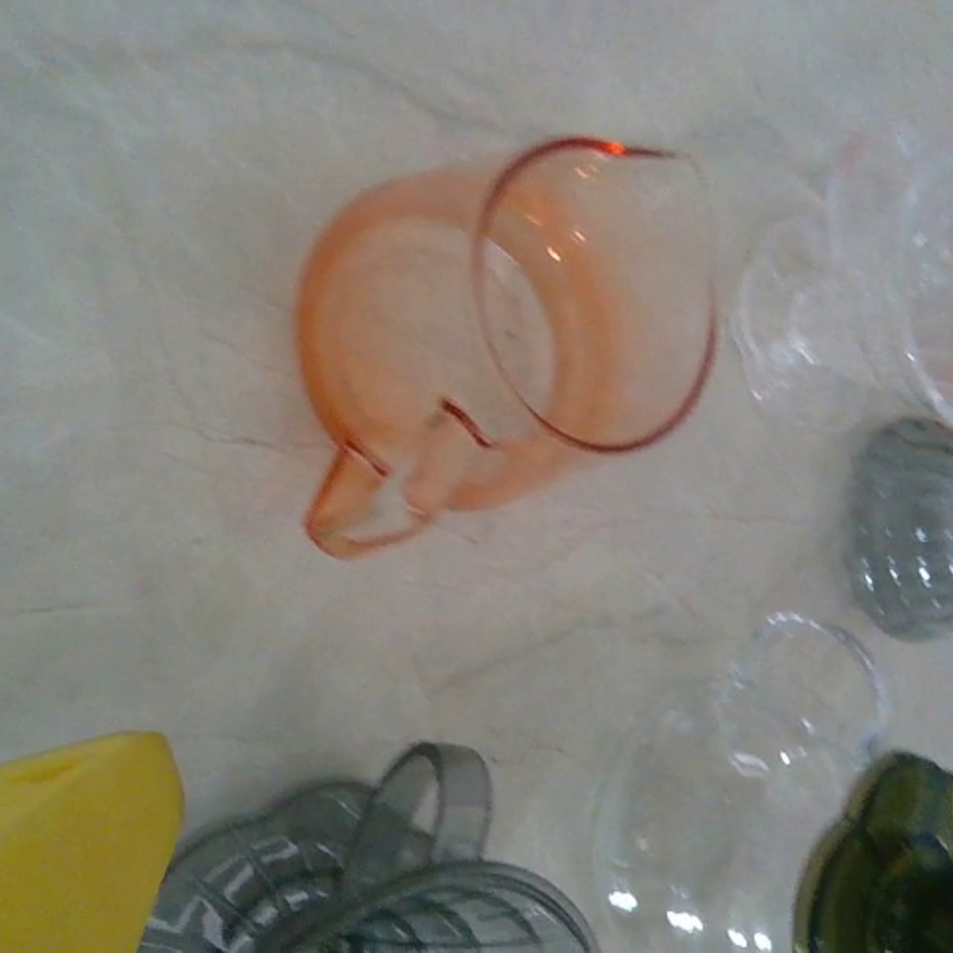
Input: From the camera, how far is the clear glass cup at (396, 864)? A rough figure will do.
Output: Around 20 cm.
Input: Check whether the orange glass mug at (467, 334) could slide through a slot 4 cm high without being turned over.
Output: No.
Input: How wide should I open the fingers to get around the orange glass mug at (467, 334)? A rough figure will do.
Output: Around 11 cm.
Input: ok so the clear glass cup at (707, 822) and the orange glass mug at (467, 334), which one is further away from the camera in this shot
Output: The clear glass cup.
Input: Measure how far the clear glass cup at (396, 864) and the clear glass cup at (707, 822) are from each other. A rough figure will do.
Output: Around 16 cm.
